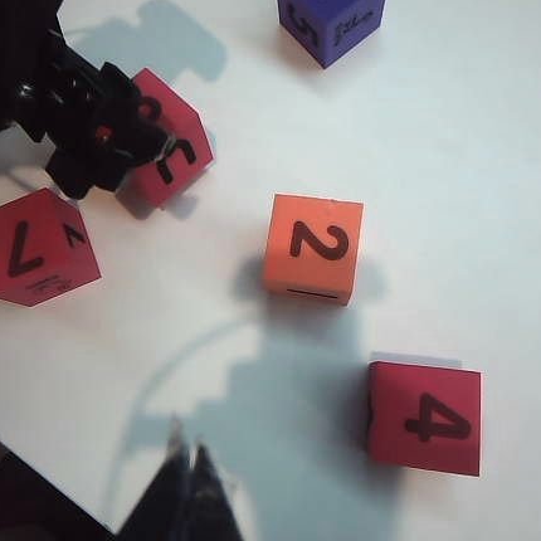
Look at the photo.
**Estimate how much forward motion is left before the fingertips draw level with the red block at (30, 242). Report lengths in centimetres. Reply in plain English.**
The gripper's remaining advance to be level with the red block at (30, 242) is 22 centimetres.

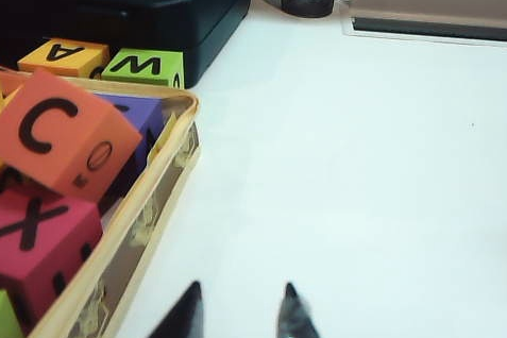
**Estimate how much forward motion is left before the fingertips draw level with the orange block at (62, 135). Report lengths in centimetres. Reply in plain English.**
The gripper's remaining advance to be level with the orange block at (62, 135) is 14 centimetres.

